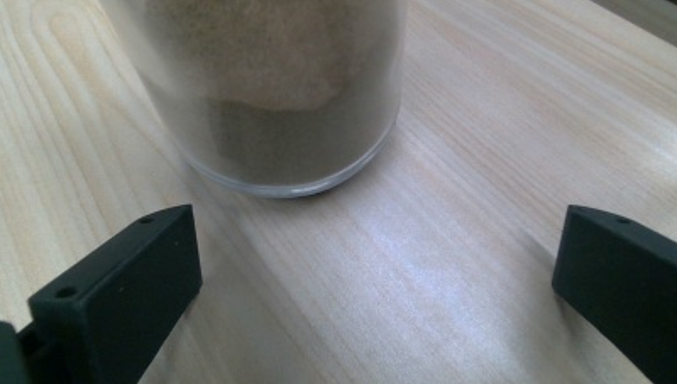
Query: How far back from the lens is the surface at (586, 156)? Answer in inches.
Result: Roughly 5 in from the viewpoint.
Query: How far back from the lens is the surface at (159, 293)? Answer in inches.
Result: Roughly 3 in from the viewpoint.
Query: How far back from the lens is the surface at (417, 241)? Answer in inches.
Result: Roughly 5 in from the viewpoint.
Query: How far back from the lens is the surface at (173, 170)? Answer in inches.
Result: Roughly 5 in from the viewpoint.
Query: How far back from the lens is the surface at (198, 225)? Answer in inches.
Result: Roughly 5 in from the viewpoint.
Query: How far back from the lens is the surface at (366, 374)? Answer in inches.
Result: Roughly 4 in from the viewpoint.
